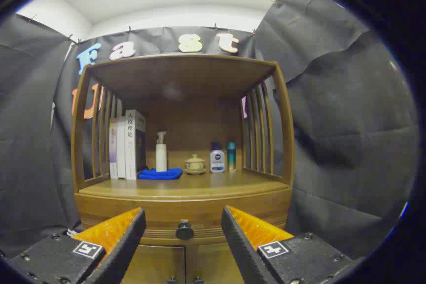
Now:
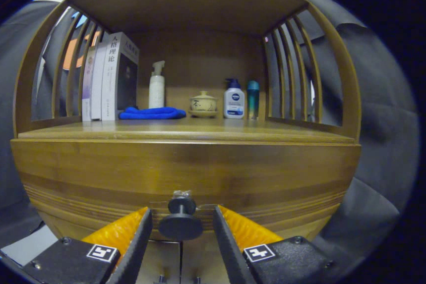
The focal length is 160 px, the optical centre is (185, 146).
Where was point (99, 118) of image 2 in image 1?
[124, 178]
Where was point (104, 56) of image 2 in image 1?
[124, 131]
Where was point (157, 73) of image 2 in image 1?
[160, 141]
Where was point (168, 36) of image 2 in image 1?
[166, 106]
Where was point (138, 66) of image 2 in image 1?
[146, 133]
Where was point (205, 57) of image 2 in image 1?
[195, 125]
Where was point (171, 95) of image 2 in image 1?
[171, 157]
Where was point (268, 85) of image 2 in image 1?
[243, 142]
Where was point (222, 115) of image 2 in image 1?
[209, 171]
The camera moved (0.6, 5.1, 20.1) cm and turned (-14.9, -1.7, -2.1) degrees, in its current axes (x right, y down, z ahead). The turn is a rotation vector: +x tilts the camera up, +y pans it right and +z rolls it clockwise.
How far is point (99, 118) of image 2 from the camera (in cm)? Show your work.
Same point in image 1: (124, 178)
Lens distortion: too large to triangulate
Depth: about 32.5 cm
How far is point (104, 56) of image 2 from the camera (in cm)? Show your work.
Same point in image 1: (124, 131)
Lens distortion: too large to triangulate
Depth: about 28.5 cm
